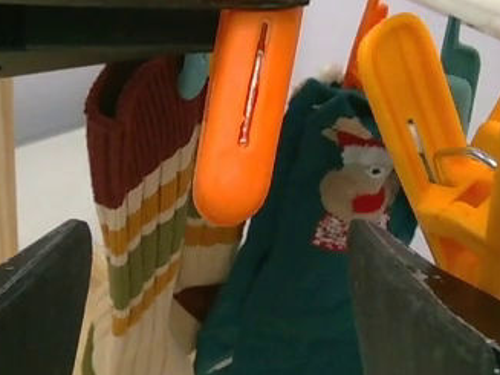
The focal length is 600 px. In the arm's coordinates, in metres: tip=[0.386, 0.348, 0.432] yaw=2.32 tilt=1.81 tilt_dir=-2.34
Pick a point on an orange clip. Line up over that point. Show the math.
Orange clip: pixel (253, 61)
Going straight down, the gripper lands at: (218, 233)
Error right in the picture ≈ -0.003 m
Error up in the picture ≈ -0.002 m
Picture right, in the arm's axes = (cos(yaw), sin(yaw)) = (cos(2.32), sin(2.32)) = (-0.681, 0.732)
Picture up, in the arm's axes = (-sin(yaw), cos(yaw)) = (-0.732, -0.681)
Move = error right × picture right + error up × picture up = -0.003 × (-0.681, 0.732) + (-0.002) × (-0.732, -0.681) = (0.004, -0.001) m
New position = tip + move = (0.386, 0.348) + (0.004, -0.001) = (0.390, 0.347) m
Length of the move = √(0.004² + (-0.001)²) = 0.004 m
Lined up already (within 0.02 m)? 0.004 < 0.02, so yes
